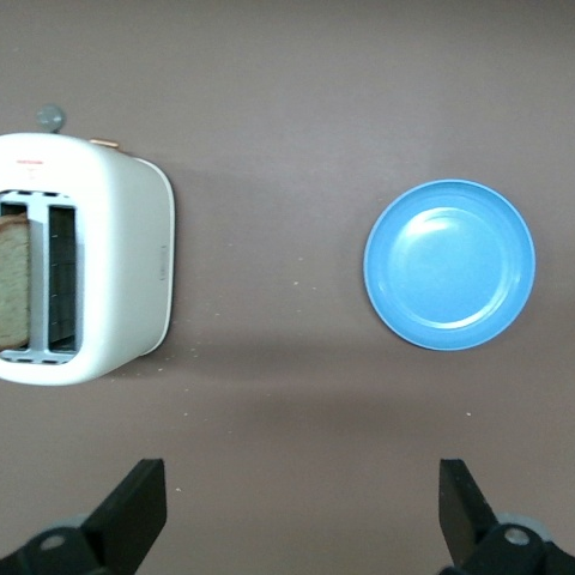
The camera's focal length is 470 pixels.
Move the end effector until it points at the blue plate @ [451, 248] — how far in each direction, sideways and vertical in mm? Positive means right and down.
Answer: [+149, -80]
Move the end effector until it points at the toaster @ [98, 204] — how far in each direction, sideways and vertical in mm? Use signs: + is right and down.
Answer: [-190, -117]
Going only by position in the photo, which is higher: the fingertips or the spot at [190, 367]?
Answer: the spot at [190, 367]
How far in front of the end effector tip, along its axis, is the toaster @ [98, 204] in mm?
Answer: 239
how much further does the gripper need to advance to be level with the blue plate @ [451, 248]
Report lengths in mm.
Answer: 394
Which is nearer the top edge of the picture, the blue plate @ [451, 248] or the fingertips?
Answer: the blue plate @ [451, 248]
